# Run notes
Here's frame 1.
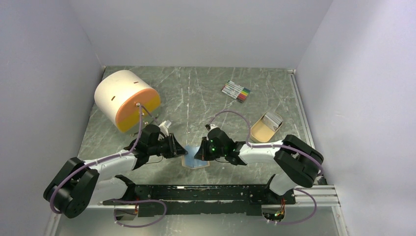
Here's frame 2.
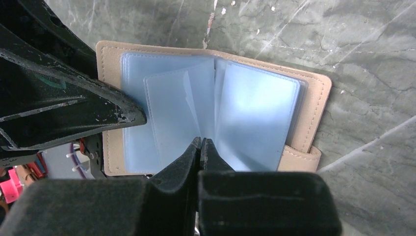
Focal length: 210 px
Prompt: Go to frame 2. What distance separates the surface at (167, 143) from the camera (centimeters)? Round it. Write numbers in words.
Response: Fifteen centimetres

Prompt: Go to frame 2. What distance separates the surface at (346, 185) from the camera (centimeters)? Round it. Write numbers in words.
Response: Twelve centimetres

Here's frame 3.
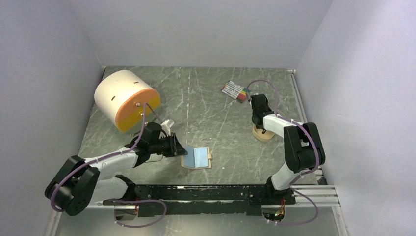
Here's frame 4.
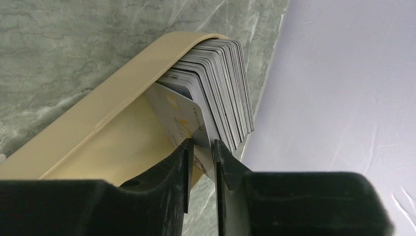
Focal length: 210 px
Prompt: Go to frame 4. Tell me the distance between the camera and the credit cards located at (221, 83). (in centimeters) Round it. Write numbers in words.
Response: Fourteen centimetres

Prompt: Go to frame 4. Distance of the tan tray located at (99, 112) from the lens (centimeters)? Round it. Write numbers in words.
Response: Eleven centimetres

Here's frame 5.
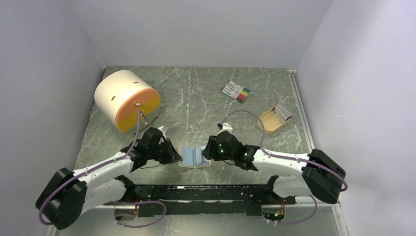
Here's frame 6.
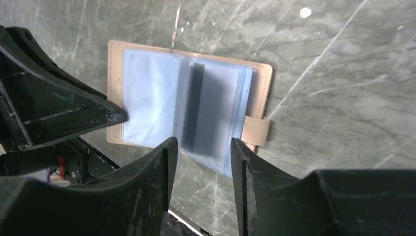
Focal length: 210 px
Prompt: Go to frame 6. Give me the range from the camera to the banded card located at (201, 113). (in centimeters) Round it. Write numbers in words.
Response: Twenty centimetres

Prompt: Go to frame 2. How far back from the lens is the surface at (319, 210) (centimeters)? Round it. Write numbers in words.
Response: Three centimetres

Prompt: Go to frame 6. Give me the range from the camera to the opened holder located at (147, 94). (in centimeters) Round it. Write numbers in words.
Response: Twenty-one centimetres

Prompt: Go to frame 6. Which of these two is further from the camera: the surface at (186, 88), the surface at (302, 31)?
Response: The surface at (186, 88)

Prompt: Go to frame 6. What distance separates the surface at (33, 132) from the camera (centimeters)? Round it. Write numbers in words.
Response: Eighteen centimetres

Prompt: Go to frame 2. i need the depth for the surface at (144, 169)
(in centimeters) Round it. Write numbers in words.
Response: Sixteen centimetres

